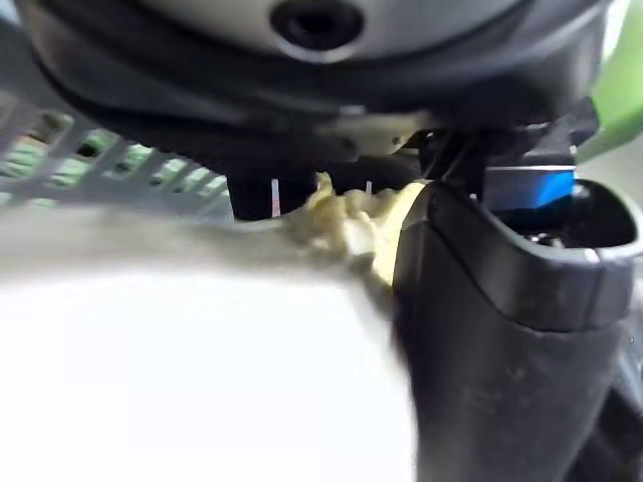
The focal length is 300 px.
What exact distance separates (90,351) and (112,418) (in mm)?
15

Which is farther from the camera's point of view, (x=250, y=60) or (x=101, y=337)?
(x=101, y=337)

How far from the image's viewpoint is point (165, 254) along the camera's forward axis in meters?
0.082

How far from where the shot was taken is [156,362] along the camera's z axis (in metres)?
0.066

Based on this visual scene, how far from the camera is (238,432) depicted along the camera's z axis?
70 mm

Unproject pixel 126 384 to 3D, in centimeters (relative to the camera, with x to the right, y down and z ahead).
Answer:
(-4.3, 2.6, 6.3)

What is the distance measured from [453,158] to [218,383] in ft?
0.226

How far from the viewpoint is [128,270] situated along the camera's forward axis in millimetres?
78

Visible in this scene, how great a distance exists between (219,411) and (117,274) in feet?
0.145

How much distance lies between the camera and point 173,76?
3.6cm

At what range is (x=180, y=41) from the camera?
0.034 m

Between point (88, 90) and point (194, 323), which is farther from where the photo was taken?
point (194, 323)

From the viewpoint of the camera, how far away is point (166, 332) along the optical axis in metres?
0.070

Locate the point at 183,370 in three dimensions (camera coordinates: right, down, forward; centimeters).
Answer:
(-3.3, 2.5, 6.6)

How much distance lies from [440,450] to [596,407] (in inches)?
1.13

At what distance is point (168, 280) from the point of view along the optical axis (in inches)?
3.04

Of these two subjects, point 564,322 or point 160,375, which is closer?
point 564,322
